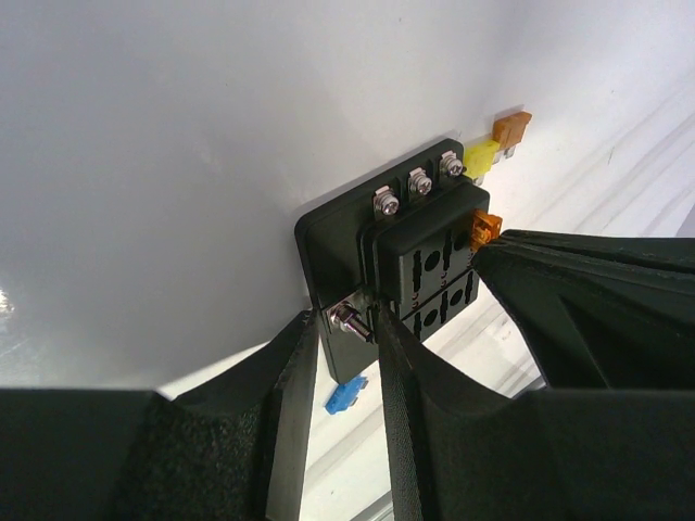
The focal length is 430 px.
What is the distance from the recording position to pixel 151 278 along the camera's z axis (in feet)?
0.345

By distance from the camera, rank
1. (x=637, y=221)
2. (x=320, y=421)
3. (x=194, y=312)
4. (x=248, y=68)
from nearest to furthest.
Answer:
(x=248, y=68) → (x=194, y=312) → (x=320, y=421) → (x=637, y=221)

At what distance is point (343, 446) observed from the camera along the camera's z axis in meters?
0.223

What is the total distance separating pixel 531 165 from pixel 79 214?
0.183 m

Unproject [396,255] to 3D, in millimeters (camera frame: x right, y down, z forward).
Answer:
(16, -2, 137)

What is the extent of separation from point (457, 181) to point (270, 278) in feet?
0.253

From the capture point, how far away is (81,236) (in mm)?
90

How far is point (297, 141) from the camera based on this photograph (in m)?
0.111

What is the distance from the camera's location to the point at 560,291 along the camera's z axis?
129 millimetres

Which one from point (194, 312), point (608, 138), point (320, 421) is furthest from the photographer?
point (608, 138)

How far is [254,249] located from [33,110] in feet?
0.195

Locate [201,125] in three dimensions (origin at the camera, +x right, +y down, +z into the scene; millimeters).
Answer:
(-32, -30, 94)

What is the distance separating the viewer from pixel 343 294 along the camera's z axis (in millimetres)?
151

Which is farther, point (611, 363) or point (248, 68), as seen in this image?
point (611, 363)

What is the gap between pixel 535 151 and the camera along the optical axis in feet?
0.637

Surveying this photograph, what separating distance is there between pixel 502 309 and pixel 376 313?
140mm

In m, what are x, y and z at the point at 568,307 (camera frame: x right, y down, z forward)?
(0.067, 0.014, 0.129)

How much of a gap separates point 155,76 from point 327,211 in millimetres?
58

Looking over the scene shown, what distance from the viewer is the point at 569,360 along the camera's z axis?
0.454 feet

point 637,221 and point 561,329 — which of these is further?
point 637,221

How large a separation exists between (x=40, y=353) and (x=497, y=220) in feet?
0.470

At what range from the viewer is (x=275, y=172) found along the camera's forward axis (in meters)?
0.112

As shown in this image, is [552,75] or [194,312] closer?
[194,312]
